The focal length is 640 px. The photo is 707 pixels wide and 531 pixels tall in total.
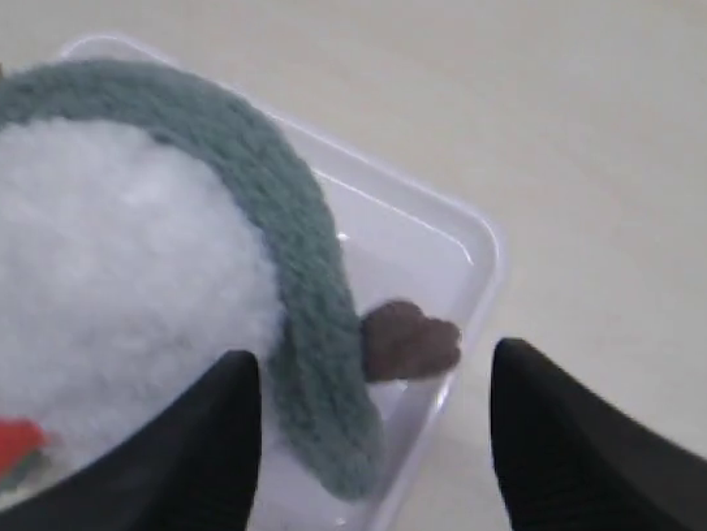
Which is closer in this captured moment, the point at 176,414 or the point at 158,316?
the point at 176,414

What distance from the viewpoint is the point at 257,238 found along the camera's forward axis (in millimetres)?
159

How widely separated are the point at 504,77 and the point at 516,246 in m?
0.095

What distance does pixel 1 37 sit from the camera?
342 mm

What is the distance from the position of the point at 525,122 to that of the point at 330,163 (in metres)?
0.109

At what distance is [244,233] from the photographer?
0.514ft

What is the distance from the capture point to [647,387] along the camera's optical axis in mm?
328

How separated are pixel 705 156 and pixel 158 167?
0.309 meters

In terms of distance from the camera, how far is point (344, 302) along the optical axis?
0.172 meters

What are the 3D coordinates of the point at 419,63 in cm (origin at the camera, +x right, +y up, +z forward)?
(3.7, 11.1, 35.0)

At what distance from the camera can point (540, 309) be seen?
0.332 meters

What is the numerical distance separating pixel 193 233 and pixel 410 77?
0.756 feet

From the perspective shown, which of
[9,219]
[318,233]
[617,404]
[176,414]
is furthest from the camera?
[617,404]

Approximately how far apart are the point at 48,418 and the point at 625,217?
0.291 metres

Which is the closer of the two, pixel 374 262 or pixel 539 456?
pixel 539 456

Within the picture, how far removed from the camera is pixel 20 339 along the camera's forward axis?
0.147 meters

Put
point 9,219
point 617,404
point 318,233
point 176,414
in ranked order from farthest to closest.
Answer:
point 617,404 > point 318,233 > point 9,219 > point 176,414

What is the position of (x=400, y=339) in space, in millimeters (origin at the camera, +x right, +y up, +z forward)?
(15, -23, 205)

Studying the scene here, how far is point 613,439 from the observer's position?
8.1 centimetres

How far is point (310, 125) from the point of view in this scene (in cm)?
34.1

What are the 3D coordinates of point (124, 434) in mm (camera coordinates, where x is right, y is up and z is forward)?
(-57, -42, 161)

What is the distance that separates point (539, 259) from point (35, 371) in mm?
254

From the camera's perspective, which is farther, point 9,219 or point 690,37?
point 690,37
